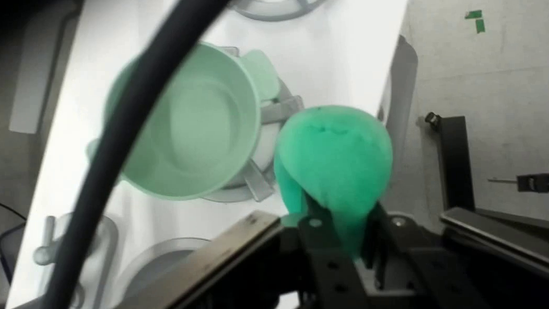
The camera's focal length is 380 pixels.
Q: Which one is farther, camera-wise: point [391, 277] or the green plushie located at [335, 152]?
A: the green plushie located at [335, 152]
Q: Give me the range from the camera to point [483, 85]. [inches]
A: approx. 47.3 inches
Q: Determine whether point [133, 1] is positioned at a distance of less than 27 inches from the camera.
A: yes
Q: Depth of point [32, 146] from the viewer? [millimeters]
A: approx. 1460 millimeters
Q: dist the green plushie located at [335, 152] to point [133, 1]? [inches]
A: approx. 12.6 inches
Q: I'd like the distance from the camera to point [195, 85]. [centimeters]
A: approx. 31.8 centimeters
